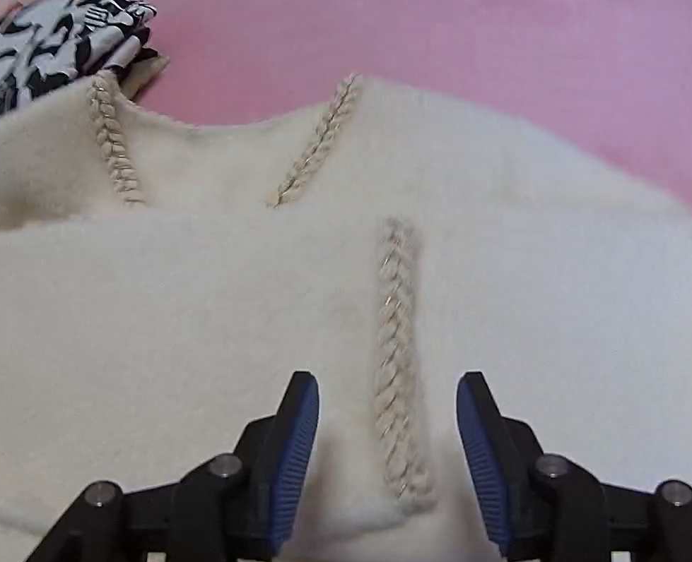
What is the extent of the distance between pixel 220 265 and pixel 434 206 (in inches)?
4.35

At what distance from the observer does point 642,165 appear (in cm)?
22.2

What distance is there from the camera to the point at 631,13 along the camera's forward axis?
345 mm

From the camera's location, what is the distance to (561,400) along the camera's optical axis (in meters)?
0.154

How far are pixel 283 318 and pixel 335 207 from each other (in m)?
0.065

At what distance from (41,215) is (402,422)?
261 mm

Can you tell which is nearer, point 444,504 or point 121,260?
point 444,504

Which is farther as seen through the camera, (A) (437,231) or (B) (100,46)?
(B) (100,46)

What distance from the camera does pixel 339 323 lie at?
0.186 m

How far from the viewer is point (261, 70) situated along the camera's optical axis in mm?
329

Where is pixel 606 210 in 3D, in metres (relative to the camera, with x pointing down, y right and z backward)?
(-0.037, 0.137, -0.197)

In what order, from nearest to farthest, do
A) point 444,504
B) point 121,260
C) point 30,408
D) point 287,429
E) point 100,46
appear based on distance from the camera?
1. point 287,429
2. point 444,504
3. point 30,408
4. point 121,260
5. point 100,46

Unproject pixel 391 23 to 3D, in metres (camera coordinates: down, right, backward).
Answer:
(-0.240, 0.038, -0.351)

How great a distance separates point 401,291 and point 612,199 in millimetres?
132

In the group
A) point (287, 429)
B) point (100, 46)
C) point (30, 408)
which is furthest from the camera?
point (100, 46)

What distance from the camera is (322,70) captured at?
31.2 cm

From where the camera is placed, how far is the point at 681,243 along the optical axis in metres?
0.178

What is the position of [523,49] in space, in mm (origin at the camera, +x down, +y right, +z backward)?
(-195, 146, -305)

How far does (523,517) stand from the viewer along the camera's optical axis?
64mm

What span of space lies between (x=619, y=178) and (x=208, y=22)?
0.450 metres

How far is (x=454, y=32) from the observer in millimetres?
331

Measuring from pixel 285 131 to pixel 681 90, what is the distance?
32.9 centimetres

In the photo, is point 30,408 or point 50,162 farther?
point 50,162
